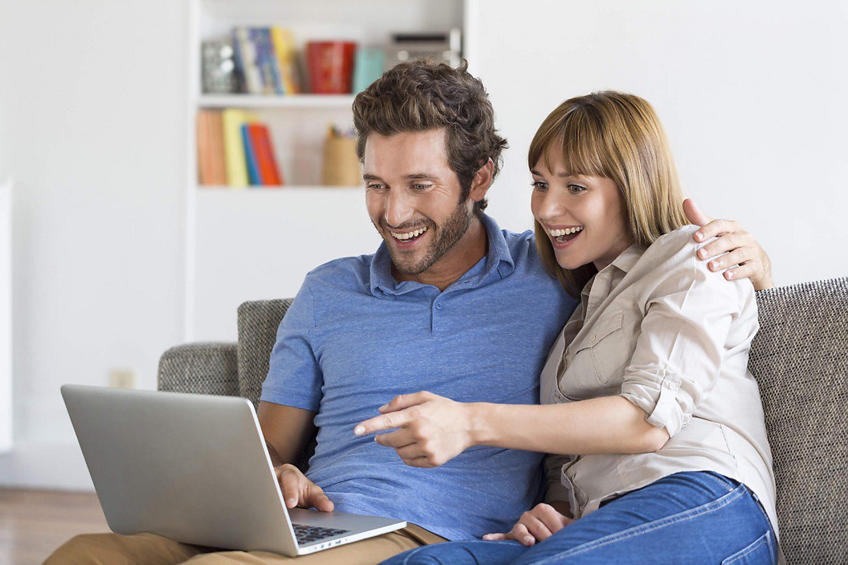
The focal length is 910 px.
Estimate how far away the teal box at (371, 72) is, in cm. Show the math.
Endpoints: (363, 46), (358, 93)
Physical size ≈ 18.4 cm
Size in the image = √((363 - 358)² + (93 - 46)²) = 47 px
Distance from the camera = focal length × physical size / size in the image = 910 × 18.4 / 47 = 356.3 cm
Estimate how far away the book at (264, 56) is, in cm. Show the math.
Endpoints: (260, 27), (273, 93)
Physical size ≈ 27.1 cm
Size in the image = √((273 - 260)² + (93 - 27)²) = 67 px
Distance from the camera = focal length × physical size / size in the image = 910 × 27.1 / 67 = 368.1 cm
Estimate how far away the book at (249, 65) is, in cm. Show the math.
Endpoints: (241, 27), (253, 94)
Physical size ≈ 27.3 cm
Size in the image = √((253 - 241)² + (94 - 27)²) = 68 px
Distance from the camera = focal length × physical size / size in the image = 910 × 27.3 / 68 = 365.3 cm
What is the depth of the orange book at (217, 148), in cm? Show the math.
Endpoints: (214, 109), (219, 186)
Physical size ≈ 30.4 cm
Size in the image = √((219 - 214)² + (186 - 109)²) = 77 px
Distance from the camera = focal length × physical size / size in the image = 910 × 30.4 / 77 = 359.3 cm
